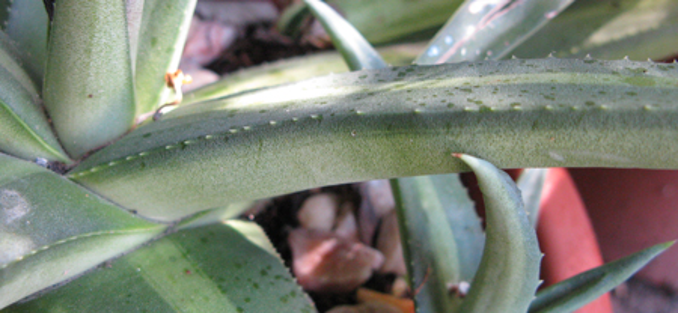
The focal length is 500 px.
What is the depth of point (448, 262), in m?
0.148
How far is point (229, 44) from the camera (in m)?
0.238
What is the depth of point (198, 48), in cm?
22.8
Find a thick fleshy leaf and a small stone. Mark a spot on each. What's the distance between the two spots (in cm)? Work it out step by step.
Thick fleshy leaf: at (294, 71), depth ≈ 19.2 cm
Small stone: at (330, 261), depth ≈ 17.2 cm
Gap in the image plane ≈ 7.0 cm
Depth gap = 19.2 - 17.2 = 2.0 cm
Total distance = sqrt(gap in the image plane^2 + depth gap^2) = sqrt(7.0^2 + 2.0^2) = 7.3 cm
